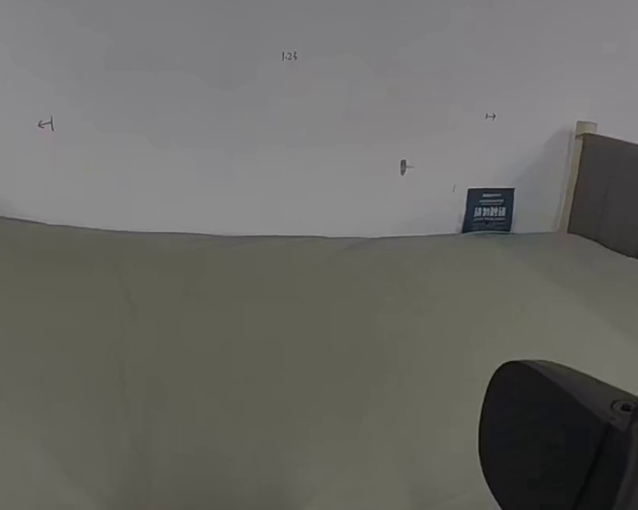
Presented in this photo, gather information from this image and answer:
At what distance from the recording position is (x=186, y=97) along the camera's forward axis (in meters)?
1.035

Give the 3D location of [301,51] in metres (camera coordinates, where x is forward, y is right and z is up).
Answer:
(1.047, -0.033, 0.507)

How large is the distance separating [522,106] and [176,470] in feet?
4.186

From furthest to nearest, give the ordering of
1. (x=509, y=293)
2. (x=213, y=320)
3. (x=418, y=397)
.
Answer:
(x=509, y=293)
(x=213, y=320)
(x=418, y=397)

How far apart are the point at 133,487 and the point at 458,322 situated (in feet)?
1.969

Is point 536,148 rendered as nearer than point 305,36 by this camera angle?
No

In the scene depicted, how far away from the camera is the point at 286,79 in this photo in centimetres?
106.8

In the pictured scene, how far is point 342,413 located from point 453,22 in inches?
40.73

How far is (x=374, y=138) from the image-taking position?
1.175 metres

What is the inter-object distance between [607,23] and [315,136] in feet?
3.546

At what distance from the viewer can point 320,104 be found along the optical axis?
3.643 feet

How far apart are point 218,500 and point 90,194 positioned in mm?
925

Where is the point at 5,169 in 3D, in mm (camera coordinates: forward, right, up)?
(1002, -848, 199)

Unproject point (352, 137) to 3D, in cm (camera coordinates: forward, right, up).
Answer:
(116.2, 9.3, 30.6)

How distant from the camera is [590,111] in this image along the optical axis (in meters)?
1.284

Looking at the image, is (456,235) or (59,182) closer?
(59,182)

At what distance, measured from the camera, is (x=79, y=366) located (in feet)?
1.875

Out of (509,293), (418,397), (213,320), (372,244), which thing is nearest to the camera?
(418,397)

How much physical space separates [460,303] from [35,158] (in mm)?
1091

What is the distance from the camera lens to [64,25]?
895mm

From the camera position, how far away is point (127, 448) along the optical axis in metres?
0.462

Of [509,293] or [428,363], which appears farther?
[509,293]

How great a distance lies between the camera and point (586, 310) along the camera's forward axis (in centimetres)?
84.5
